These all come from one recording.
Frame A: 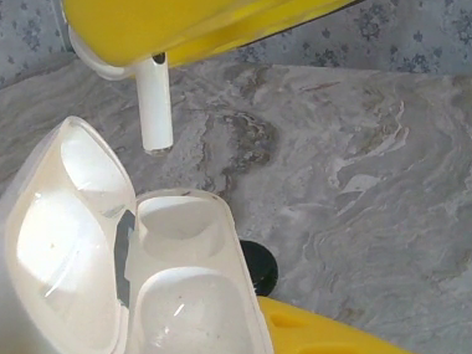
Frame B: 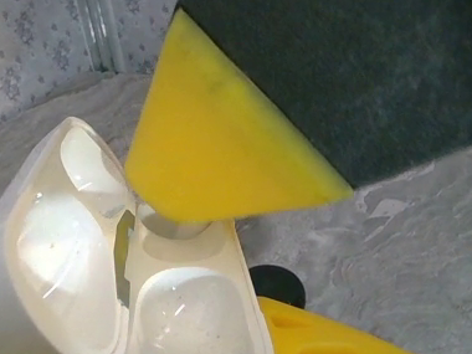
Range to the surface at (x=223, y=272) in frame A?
The depth is 71 mm.
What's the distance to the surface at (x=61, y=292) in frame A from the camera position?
57 mm.
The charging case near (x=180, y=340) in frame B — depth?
Depth: 65 mm.
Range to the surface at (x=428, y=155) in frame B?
The depth is 62 mm.
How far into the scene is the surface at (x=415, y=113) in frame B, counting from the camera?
Its depth is about 60 mm.
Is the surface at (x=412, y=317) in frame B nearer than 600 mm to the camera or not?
yes
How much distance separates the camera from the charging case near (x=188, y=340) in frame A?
Close to 63 mm.
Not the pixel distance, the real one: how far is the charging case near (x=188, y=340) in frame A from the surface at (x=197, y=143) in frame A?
They're about 435 mm apart.
